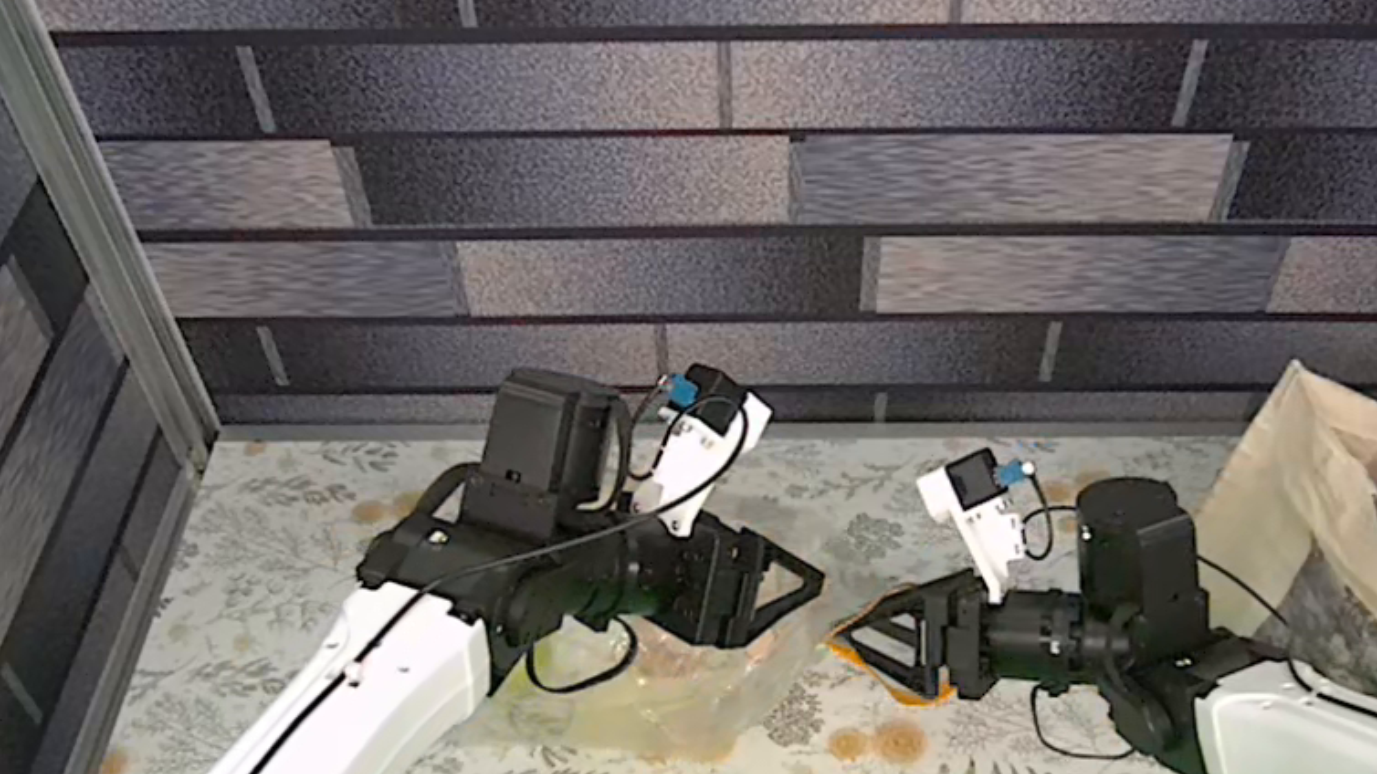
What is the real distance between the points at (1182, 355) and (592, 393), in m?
0.736
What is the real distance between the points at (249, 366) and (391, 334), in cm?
14.2
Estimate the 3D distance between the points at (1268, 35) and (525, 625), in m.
0.741
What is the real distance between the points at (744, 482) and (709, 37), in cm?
38.7
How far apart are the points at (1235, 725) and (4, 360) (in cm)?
87.9
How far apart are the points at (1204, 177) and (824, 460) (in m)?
0.400
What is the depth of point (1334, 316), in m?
1.189
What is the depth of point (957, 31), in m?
0.984
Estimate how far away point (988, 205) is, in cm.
109.7
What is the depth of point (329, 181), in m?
1.065
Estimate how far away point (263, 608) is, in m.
1.108
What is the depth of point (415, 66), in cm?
99.2
